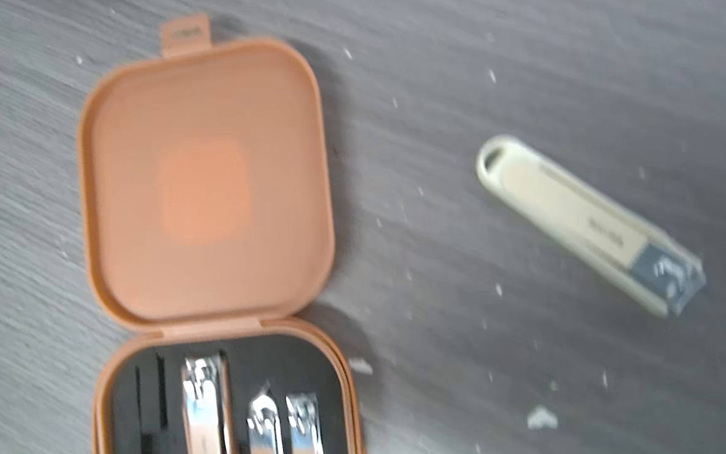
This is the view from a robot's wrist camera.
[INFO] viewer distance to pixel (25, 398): 17 centimeters.
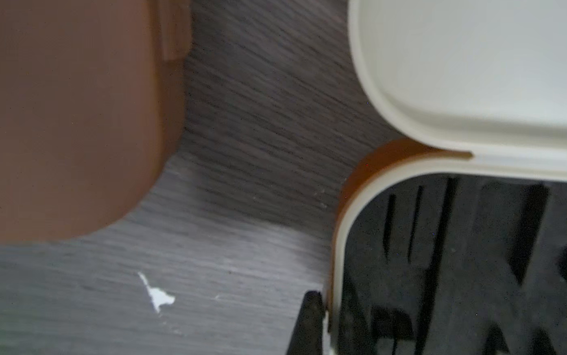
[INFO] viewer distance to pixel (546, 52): 5 centimeters.
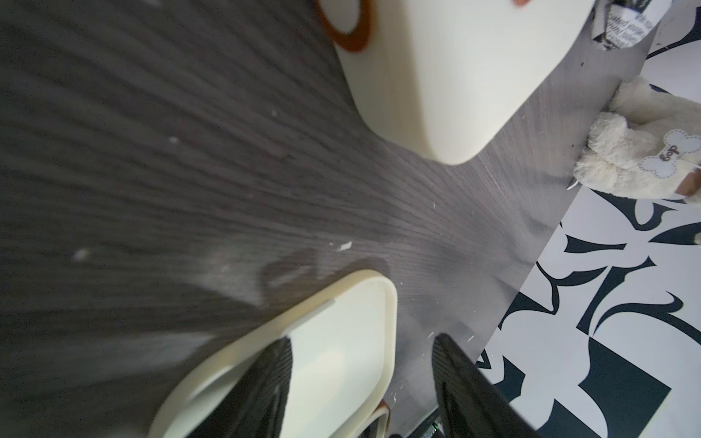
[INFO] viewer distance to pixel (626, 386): 53 centimeters.
